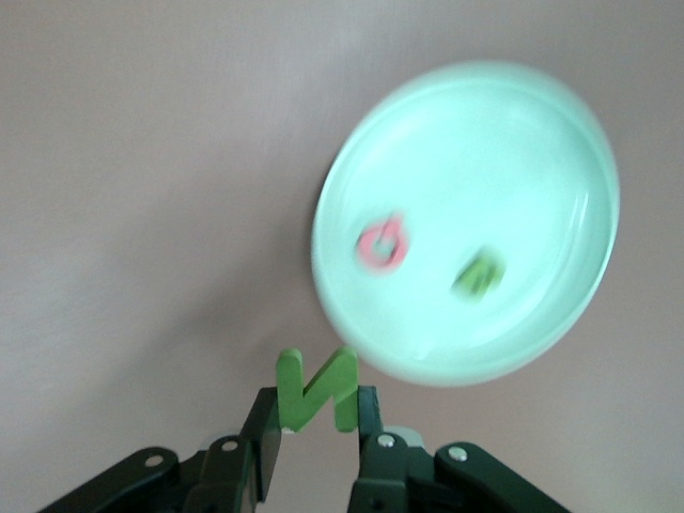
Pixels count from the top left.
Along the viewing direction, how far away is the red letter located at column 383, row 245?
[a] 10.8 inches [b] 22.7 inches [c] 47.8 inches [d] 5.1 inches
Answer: a
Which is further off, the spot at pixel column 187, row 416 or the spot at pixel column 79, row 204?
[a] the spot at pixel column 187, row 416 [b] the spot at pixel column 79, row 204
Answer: a
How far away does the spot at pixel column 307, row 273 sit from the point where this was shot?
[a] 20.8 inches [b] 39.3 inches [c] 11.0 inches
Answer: c
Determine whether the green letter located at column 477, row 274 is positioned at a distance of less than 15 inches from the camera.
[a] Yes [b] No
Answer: a
